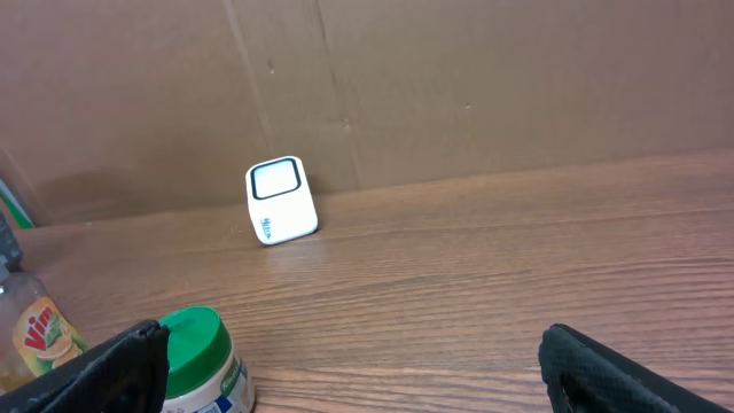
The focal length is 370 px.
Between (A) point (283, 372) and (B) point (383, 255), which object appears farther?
(B) point (383, 255)

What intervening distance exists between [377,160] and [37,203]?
0.812 metres

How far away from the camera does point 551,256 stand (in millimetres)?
389

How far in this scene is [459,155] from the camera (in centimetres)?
59.5

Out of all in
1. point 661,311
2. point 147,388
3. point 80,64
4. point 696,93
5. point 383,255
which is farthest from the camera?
point 80,64

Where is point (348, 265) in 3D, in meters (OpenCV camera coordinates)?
(-0.019, 0.073, 0.451)

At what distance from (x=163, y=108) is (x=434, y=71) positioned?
48.0 cm

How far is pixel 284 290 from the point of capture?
432mm

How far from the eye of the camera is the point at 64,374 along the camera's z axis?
0.216ft

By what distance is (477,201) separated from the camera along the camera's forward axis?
1.730ft

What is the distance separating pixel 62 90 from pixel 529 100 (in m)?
0.824

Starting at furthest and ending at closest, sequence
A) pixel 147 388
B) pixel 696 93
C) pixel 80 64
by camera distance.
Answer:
pixel 80 64
pixel 696 93
pixel 147 388

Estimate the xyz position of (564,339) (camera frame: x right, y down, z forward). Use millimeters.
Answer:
(46, 31, 84)

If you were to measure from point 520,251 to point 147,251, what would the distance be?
563 millimetres

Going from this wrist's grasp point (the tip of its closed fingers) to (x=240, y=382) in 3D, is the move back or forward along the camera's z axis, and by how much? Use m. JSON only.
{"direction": "forward", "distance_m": 0.185}

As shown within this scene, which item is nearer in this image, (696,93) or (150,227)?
(696,93)

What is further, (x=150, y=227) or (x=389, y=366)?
(x=150, y=227)

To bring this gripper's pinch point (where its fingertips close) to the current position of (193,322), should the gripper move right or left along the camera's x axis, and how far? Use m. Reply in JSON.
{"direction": "left", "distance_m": 0.128}

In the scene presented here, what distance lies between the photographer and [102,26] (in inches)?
24.30

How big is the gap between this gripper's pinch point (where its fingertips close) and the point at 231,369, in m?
0.219

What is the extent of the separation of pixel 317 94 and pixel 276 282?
309mm

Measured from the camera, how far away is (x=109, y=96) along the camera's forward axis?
67.8 centimetres

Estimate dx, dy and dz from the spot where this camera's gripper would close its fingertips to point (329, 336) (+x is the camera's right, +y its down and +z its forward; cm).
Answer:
(-3.2, 9.0, 25.6)

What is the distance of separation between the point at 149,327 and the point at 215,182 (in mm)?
675

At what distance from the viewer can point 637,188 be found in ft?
1.547

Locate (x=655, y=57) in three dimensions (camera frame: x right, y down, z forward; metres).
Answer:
(0.382, -0.193, 0.483)

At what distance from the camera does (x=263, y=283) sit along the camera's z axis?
1.488 ft
